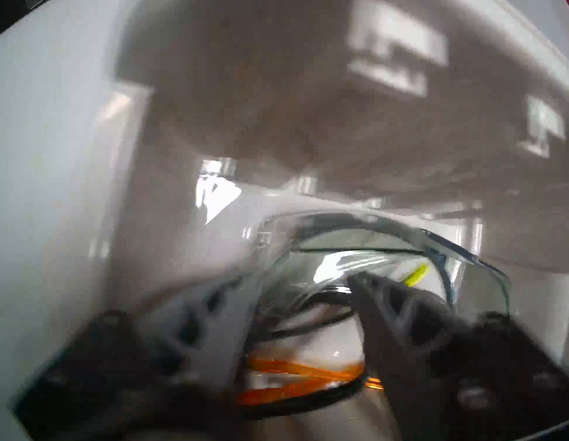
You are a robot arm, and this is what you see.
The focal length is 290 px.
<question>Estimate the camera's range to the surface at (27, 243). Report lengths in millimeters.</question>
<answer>120 mm</answer>
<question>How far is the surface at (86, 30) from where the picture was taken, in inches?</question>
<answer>4.8 in</answer>
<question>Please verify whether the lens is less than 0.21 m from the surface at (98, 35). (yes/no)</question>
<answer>Yes</answer>
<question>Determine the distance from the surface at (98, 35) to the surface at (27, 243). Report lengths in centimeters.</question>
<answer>10.8 cm</answer>
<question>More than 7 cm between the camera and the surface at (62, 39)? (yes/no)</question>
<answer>Yes</answer>
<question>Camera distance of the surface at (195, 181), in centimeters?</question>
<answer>14.3 cm</answer>
